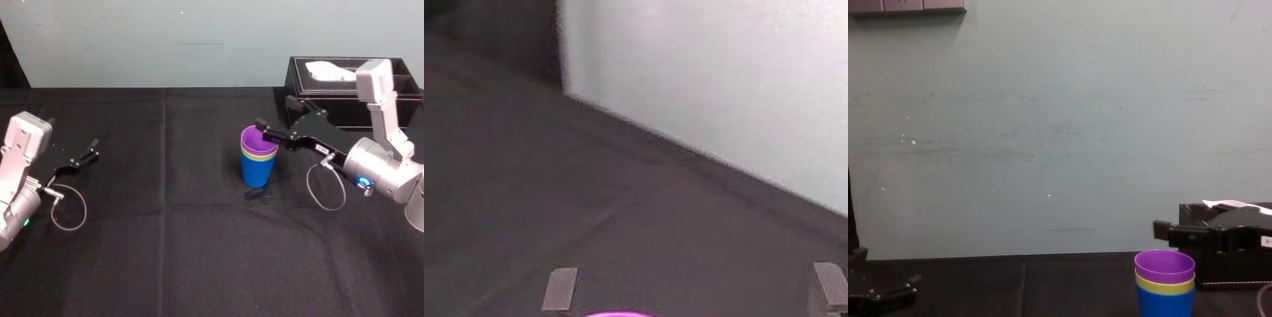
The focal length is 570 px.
I want to know how far the surface at [694, 4] is from the camera. (in centimetres) Format: JSON
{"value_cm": 80.1}
Which has more distance from the camera: the surface at [433, 270] or the surface at [765, 121]? Format: JSON
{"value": "surface at [765, 121]"}
Estimate the distance from the camera to the surface at [647, 30]. (in centimetres) Format: JSON
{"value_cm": 88.9}
Is the surface at [428, 185] or the surface at [791, 126] the nearer one? Format: JSON
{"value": "surface at [428, 185]"}
From this vantage point, how far off is the surface at [744, 179]? (in centimetres) Format: JSON
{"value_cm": 48.4}
